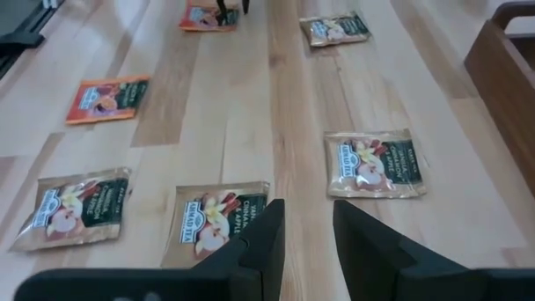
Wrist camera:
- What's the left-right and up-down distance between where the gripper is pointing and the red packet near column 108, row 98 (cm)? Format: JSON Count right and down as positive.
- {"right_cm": -19.6, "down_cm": -1.1}
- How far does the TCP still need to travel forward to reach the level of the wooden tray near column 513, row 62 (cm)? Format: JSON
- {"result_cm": 16.0}
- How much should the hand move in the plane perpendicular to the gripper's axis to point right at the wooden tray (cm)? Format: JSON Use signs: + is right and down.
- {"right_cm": 18.6, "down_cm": -4.9}
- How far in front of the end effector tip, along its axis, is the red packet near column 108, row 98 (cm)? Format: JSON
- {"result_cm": 21.0}
